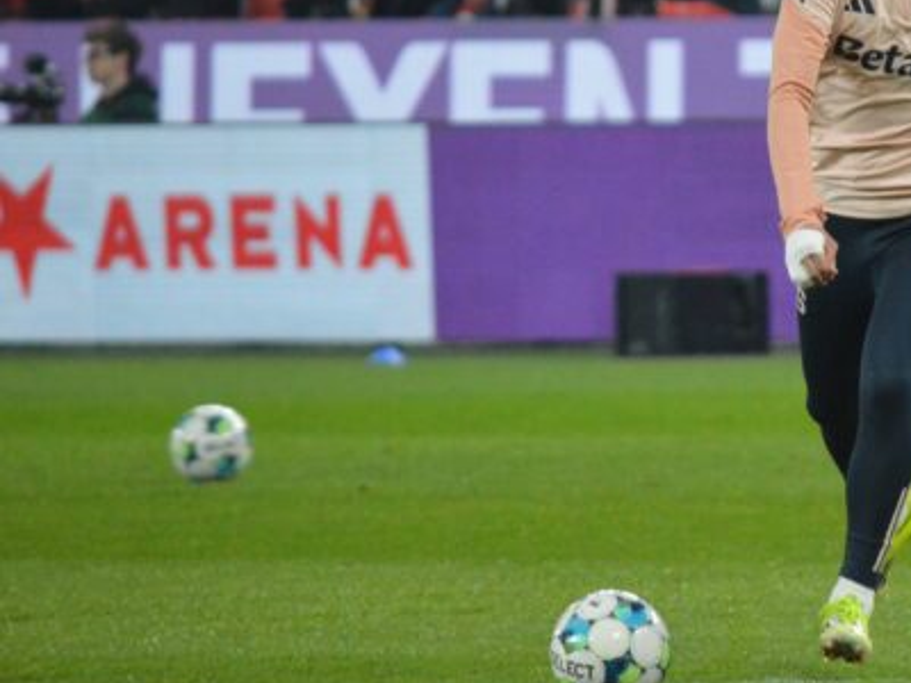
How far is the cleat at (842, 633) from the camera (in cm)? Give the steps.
Edges: (848, 594), (848, 664)
True span ≈ 13.4 cm
Span in the image = 664 - 594 = 70 px
Focal length ≈ 18900 px
Distance = focal length * true span / span in the image = 18900 * 13.4 / 70 = 3618.0 cm
